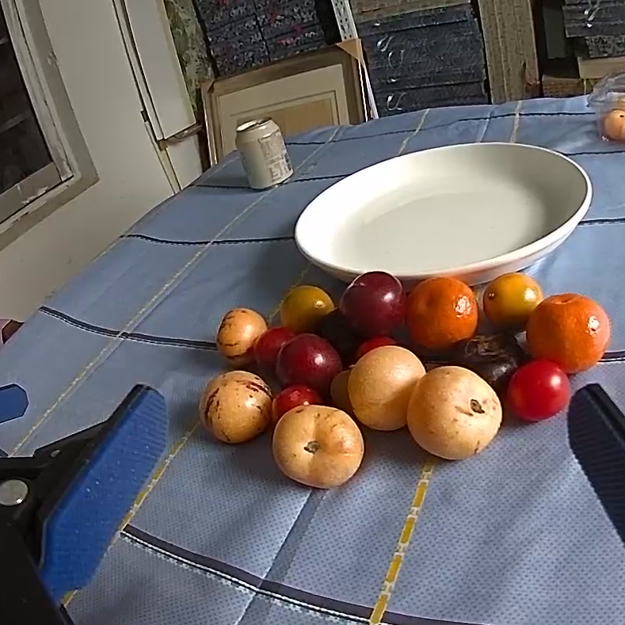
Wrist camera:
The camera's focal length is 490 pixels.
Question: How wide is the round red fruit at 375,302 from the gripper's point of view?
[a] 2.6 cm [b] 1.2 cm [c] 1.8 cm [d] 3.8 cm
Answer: d

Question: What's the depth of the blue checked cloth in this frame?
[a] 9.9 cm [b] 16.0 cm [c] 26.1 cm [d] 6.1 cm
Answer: b

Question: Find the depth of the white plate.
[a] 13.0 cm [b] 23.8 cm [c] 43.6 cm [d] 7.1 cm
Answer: c

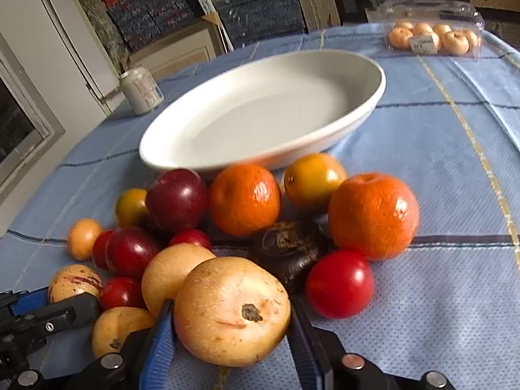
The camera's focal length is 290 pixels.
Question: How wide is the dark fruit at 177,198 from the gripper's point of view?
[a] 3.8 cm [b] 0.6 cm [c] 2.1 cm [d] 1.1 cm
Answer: a

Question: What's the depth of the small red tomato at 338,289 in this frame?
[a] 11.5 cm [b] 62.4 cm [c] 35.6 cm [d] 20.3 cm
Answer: a

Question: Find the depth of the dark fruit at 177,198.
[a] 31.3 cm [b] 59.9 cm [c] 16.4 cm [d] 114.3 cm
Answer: c

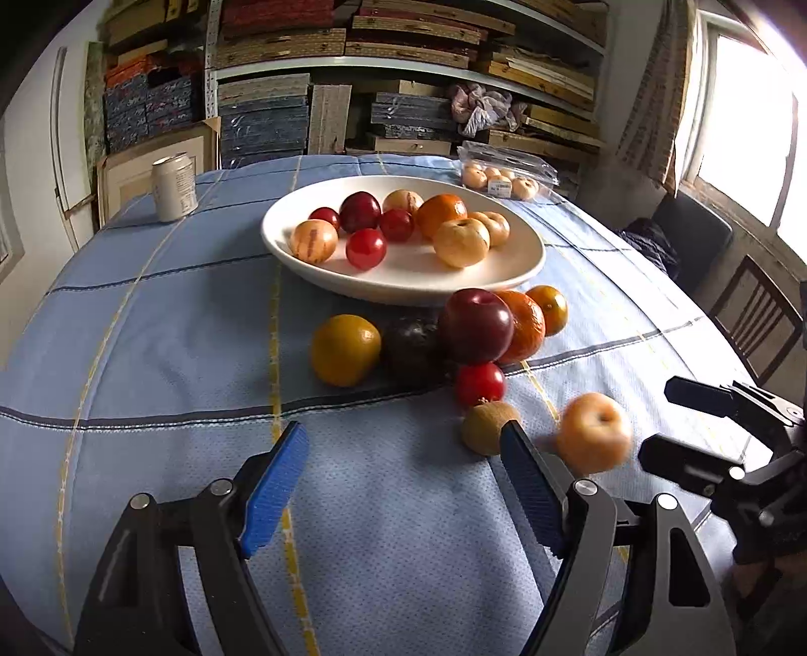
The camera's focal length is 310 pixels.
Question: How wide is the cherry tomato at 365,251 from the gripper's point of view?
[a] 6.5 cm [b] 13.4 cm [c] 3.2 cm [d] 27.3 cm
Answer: c

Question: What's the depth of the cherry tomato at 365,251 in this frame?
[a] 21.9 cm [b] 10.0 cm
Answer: a

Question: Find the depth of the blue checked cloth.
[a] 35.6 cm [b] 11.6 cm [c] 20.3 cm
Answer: b

